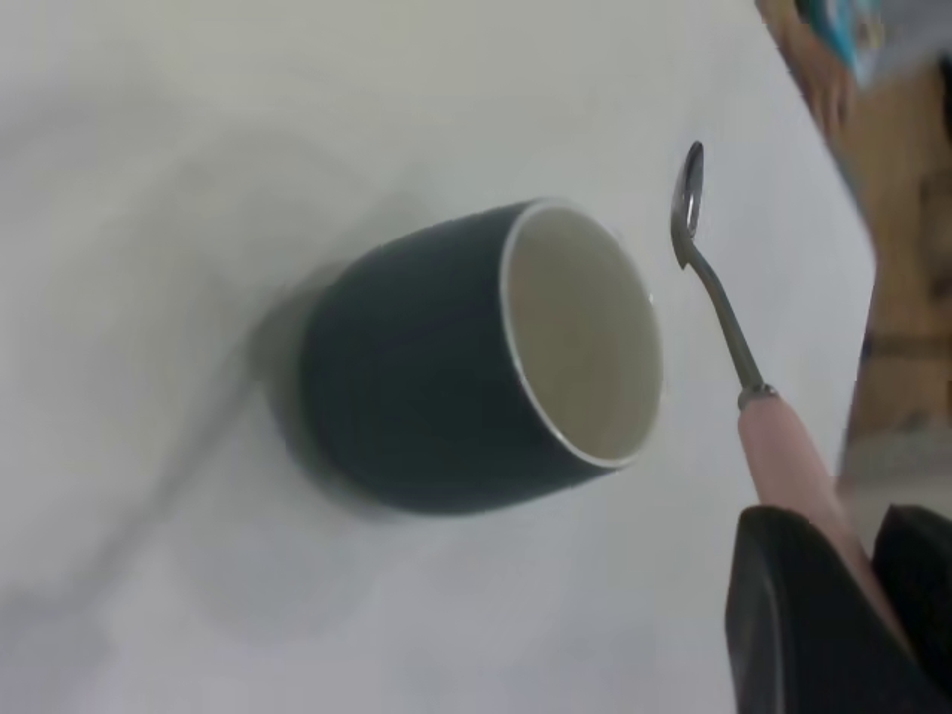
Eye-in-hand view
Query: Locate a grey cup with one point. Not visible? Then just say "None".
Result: (432, 366)
